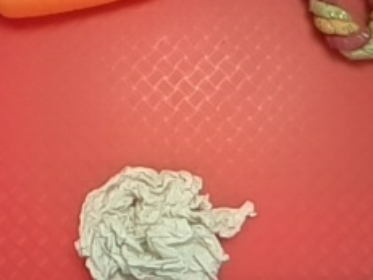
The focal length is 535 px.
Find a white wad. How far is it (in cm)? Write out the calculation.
Position in the image: (151, 234)
Endpoints: (77, 228), (221, 240)
Apparent span = sqrt((221 - 77)**2 + (240 - 228)**2) = 144 px
Actual span ~ 7.4 cm
Distance = focal length * actual span / apparent span = 535 * 7.4 / 144 = 27.5 cm
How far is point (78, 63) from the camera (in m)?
0.303
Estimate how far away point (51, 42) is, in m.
0.304
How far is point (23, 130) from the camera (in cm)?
29.9
